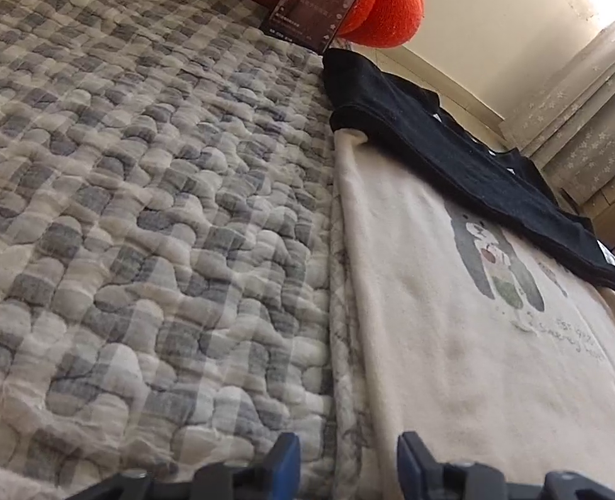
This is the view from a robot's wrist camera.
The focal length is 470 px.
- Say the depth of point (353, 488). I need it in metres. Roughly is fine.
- 0.16 m
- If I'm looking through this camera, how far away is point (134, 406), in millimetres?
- 148 mm
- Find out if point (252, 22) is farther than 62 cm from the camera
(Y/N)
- N
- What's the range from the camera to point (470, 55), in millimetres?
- 2216 mm
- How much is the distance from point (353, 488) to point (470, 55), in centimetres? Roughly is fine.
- 248 cm
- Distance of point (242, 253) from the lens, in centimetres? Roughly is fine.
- 23 cm
